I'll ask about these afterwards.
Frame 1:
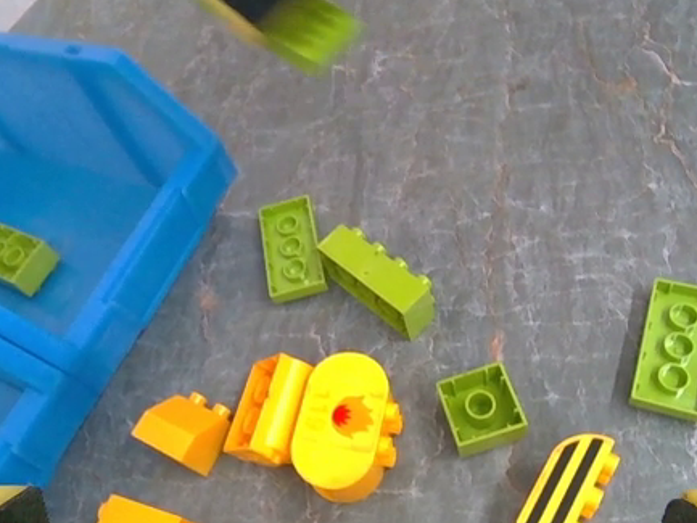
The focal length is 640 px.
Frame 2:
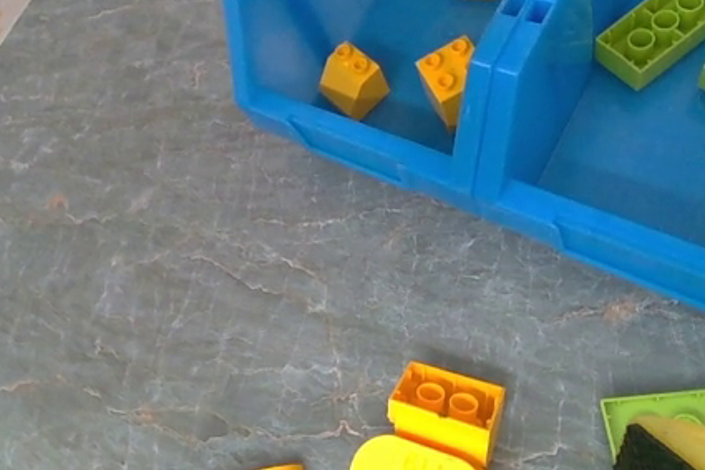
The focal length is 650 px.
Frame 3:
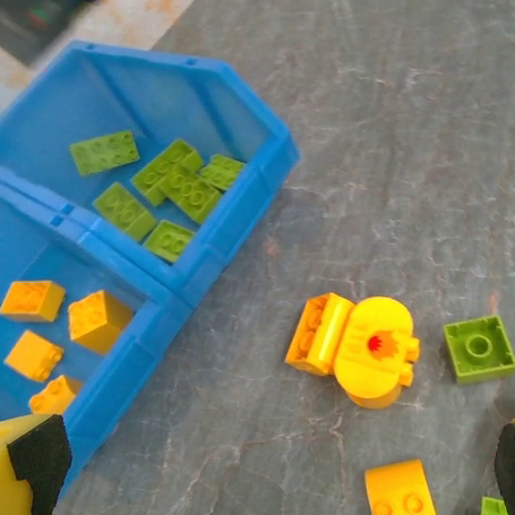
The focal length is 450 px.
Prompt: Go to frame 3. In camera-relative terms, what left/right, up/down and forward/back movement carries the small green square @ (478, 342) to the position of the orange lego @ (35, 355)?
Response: 31.6 cm left, 2.8 cm down, 10.6 cm forward.

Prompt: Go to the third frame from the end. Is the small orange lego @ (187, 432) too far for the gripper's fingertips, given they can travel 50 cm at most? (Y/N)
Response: N.

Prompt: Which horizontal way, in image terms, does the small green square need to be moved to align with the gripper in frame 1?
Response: Left.

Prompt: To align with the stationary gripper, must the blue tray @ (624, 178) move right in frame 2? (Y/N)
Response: N.

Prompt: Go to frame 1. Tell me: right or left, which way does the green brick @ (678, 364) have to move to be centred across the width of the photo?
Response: Left.

